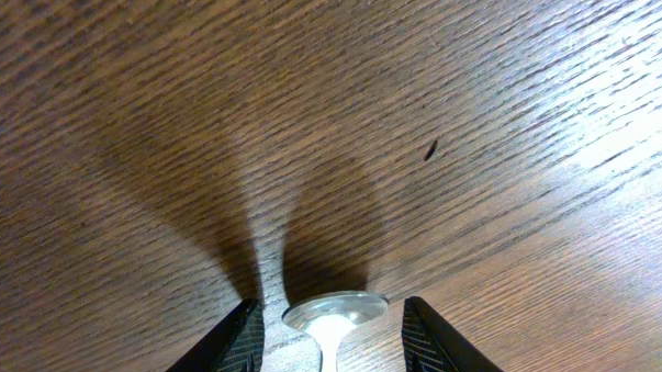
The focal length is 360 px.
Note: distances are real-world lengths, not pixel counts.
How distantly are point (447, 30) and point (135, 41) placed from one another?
0.198 feet

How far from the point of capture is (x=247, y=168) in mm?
80

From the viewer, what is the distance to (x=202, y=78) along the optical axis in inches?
2.78

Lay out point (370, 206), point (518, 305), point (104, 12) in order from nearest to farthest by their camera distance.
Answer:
point (104, 12) → point (370, 206) → point (518, 305)

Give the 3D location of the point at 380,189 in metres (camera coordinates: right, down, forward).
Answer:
(0.012, 0.001, 0.087)

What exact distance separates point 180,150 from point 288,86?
27 millimetres

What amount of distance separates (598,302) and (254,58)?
135 millimetres

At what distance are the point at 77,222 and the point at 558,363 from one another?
0.165 metres

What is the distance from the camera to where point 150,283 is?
0.091 m

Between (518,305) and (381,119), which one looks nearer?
(381,119)

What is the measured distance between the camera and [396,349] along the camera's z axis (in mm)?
116

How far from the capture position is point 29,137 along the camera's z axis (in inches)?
2.80

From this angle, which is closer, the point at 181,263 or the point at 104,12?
the point at 104,12

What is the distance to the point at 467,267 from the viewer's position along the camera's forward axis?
0.104 meters

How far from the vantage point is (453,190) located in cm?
9.1

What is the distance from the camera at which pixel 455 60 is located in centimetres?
7.6

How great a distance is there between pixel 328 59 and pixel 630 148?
84 mm

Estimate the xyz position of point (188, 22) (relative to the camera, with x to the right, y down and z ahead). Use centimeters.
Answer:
(-2.6, -3.0, 6.6)

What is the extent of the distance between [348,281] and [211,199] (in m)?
0.044

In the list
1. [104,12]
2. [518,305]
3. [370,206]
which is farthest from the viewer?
[518,305]

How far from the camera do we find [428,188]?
0.292 ft

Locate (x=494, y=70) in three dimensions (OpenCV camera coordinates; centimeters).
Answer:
(3.6, -2.5, 7.8)
